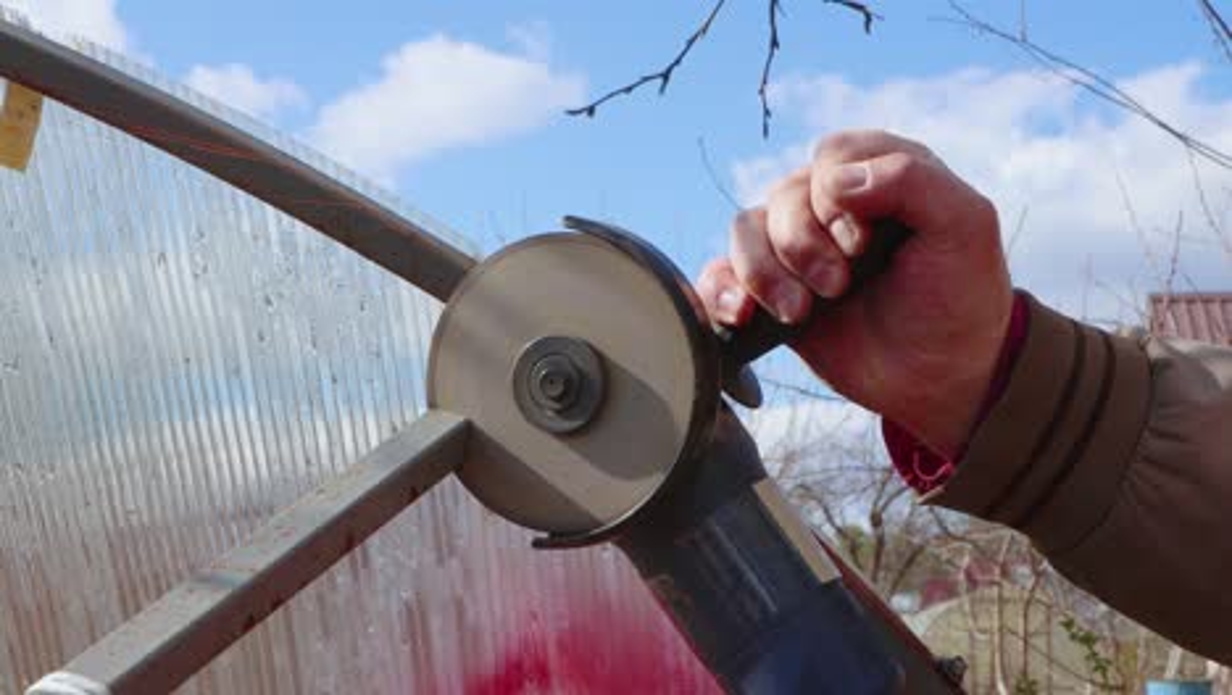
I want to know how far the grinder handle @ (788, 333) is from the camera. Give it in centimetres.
Approximately 99.3 centimetres.
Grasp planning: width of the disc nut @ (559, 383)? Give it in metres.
About 0.038 metres.
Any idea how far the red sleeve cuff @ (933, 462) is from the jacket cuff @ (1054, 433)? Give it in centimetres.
It comes to 9.3 centimetres.
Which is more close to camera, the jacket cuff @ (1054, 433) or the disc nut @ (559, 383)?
The nearer one is the disc nut.
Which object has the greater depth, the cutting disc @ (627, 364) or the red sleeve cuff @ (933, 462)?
The red sleeve cuff is further.
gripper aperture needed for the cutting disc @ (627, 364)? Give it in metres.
That'd be about 0.117 metres.
